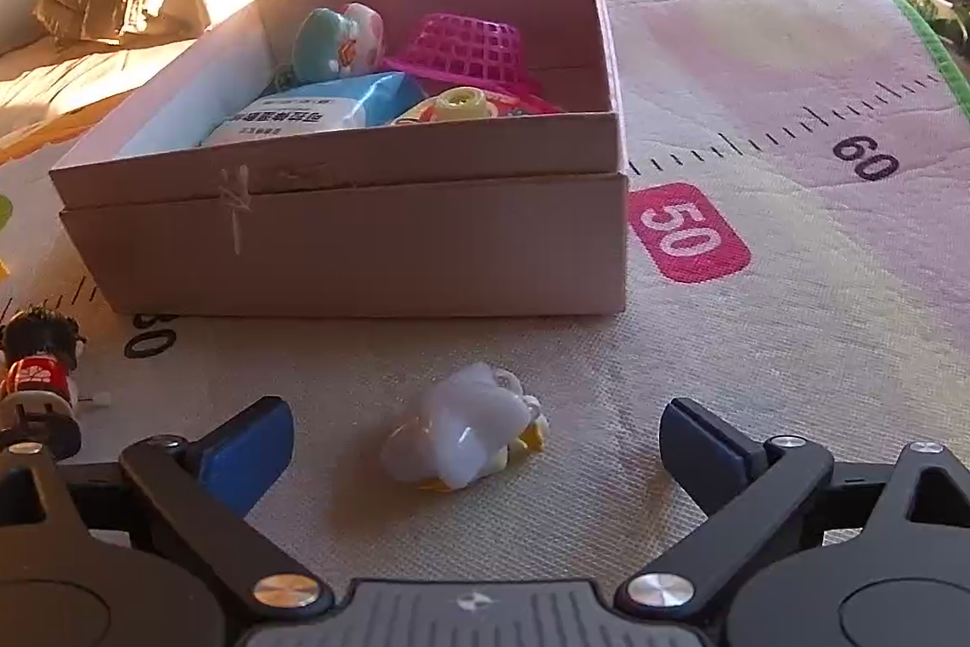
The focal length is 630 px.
Compared to 5 cm, is the white toy at <472, 422> wider?
Answer: Nope
Which one's further back, the cardboard box at <463, 218> or the white toy at <472, 422>?
Answer: The cardboard box
How long does the white toy at <472, 422> measure from end to end in cm?
Answer: 4.1 cm
